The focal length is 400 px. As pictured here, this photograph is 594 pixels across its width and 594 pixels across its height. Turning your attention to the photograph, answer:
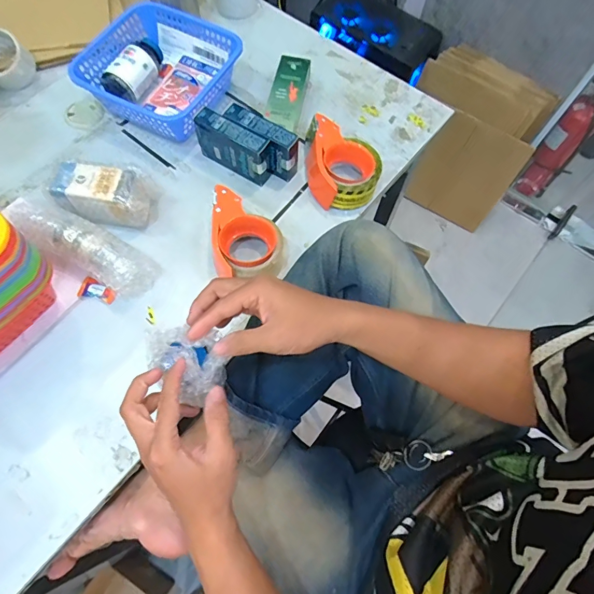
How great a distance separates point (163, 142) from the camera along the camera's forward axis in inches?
27.53

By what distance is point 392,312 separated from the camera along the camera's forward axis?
40.4cm

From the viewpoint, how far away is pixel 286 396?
528 mm

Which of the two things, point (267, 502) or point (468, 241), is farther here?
point (468, 241)

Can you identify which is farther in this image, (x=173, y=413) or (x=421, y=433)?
(x=421, y=433)

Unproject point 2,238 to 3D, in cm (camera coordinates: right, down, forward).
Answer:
(-32.7, -6.5, 44.8)

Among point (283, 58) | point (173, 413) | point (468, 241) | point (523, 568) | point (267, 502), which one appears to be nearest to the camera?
point (523, 568)

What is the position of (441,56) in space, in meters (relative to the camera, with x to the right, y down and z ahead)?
(0.454, -0.754, 1.266)

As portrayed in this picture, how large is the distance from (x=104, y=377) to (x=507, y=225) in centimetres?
152.1

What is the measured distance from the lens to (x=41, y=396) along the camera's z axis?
533 millimetres

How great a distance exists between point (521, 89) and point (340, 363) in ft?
3.97

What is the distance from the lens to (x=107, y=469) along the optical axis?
50.2 centimetres

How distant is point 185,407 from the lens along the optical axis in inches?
17.23

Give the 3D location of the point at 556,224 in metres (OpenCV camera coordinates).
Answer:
(1.010, -0.281, 1.570)

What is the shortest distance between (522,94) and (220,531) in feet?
4.75

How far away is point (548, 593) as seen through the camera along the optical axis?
241 mm

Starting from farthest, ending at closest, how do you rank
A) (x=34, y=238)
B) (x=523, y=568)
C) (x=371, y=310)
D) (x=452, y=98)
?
(x=452, y=98) → (x=34, y=238) → (x=371, y=310) → (x=523, y=568)

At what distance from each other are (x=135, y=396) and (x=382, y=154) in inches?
21.97

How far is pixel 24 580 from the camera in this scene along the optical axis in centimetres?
45.3

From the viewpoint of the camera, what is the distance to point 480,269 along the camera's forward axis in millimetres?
1546

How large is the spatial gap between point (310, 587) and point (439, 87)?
140.0 cm

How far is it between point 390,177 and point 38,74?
67.0 cm

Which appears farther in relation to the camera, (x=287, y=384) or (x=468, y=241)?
(x=468, y=241)
